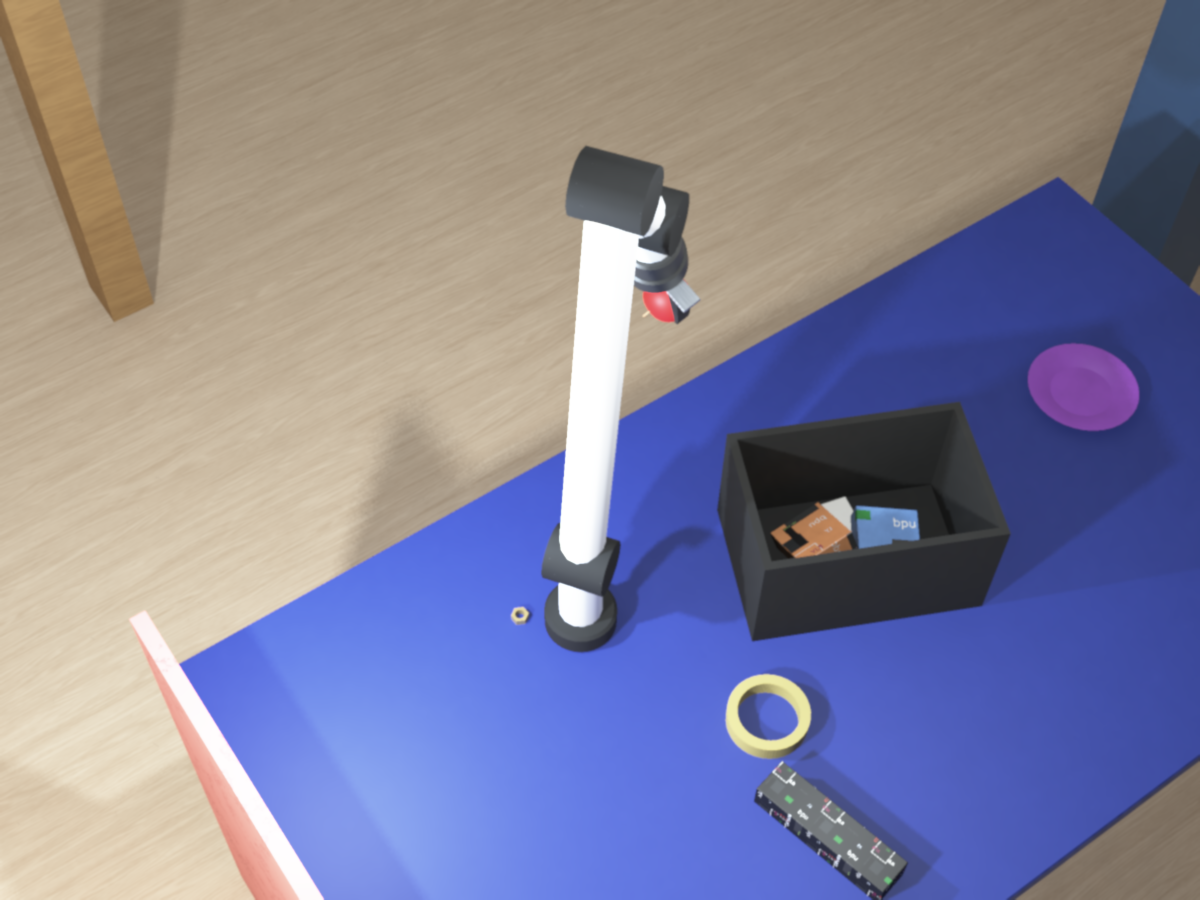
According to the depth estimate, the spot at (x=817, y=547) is 205 centimeters from the camera.
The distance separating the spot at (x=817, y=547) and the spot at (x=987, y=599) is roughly 24 centimeters.
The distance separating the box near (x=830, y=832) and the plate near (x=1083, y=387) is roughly 79 centimeters.
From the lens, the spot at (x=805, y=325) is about 237 centimeters away.
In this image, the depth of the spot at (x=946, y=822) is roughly 193 centimeters.
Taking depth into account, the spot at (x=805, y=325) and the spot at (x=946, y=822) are 76 centimeters apart.
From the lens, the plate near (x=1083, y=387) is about 230 centimeters away.
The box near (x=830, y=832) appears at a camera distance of 188 centimeters.
